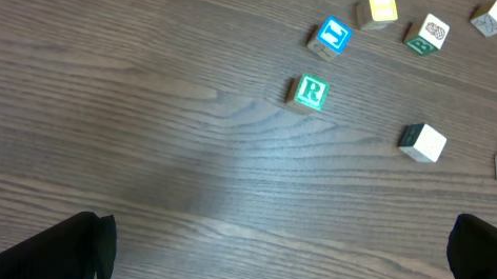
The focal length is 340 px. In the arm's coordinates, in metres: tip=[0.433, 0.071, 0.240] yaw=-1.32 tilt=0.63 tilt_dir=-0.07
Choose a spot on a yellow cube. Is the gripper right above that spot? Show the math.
Yellow cube: at (377, 7)
Spot straight below the gripper: (208, 181)
Offset right in the image ≈ 0.167 m
Offset up in the image ≈ 0.182 m
Image right, in the arm's axes = (cos(yaw), sin(yaw)) = (cos(-1.32), sin(-1.32)) = (0.248, -0.969)
Image up, in the arm's axes = (-sin(yaw), cos(yaw)) = (0.969, 0.248)
Move = offset right × image right + offset up × image up = 0.167 × (0.248, -0.969) + 0.182 × (0.969, 0.248) = (0.218, -0.117) m
Goal = tip + move = (0.433, 0.071) + (0.218, -0.117) = (0.651, -0.046) m
Distance to move = √(0.218² + (-0.117)²) = 0.247 m
Lined up (within 0.02 m)? 0.247 ≥ 0.02, so no
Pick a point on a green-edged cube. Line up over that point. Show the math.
Green-edged cube: at (310, 88)
Spot straight below the gripper: (208, 181)
Offset right in the image ≈ 0.092 m
Offset up in the image ≈ 0.091 m
Image right, in the arm's axes = (cos(yaw), sin(yaw)) = (cos(-1.32), sin(-1.32)) = (0.248, -0.969)
Image up, in the arm's axes = (-sin(yaw), cos(yaw)) = (0.969, 0.248)
Move = offset right × image right + offset up × image up = 0.092 × (0.248, -0.969) + 0.091 × (0.969, 0.248) = (0.111, -0.067) m
Goal = tip + move = (0.433, 0.071) + (0.111, -0.067) = (0.544, 0.004) m
Distance to move = √(0.111² + (-0.067)²) = 0.130 m
Already lined up (within 0.02 m)? 0.130 ≥ 0.02, so no
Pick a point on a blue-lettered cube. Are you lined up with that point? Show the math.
Blue-lettered cube: at (327, 42)
Spot straight below the gripper: (208, 181)
Offset right in the image ≈ 0.111 m
Offset up in the image ≈ 0.139 m
Image right, in the arm's axes = (cos(yaw), sin(yaw)) = (cos(-1.32), sin(-1.32)) = (0.248, -0.969)
Image up, in the arm's axes = (-sin(yaw), cos(yaw)) = (0.969, 0.248)
Move = offset right × image right + offset up × image up = 0.111 × (0.248, -0.969) + 0.139 × (0.969, 0.248) = (0.162, -0.073) m
Goal = tip + move = (0.433, 0.071) + (0.162, -0.073) = (0.595, -0.002) m
Distance to move = √(0.162² + (-0.073)²) = 0.178 m
Lined up (within 0.02 m)? 0.178 ≥ 0.02, so no
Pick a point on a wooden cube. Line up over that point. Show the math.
Wooden cube: at (496, 13)
Spot straight below the gripper: (208, 181)
Offset right in the image ≈ 0.322 m
Offset up in the image ≈ 0.193 m
Image right, in the arm's axes = (cos(yaw), sin(yaw)) = (cos(-1.32), sin(-1.32)) = (0.248, -0.969)
Image up, in the arm's axes = (-sin(yaw), cos(yaw)) = (0.969, 0.248)
Move = offset right × image right + offset up × image up = 0.322 × (0.248, -0.969) + 0.193 × (0.969, 0.248) = (0.267, -0.264) m
Goal = tip + move = (0.433, 0.071) + (0.267, -0.264) = (0.700, -0.193) m
Distance to move = √(0.267² + (-0.264)²) = 0.375 m
Already lined up (within 0.02 m)? 0.375 ≥ 0.02, so no
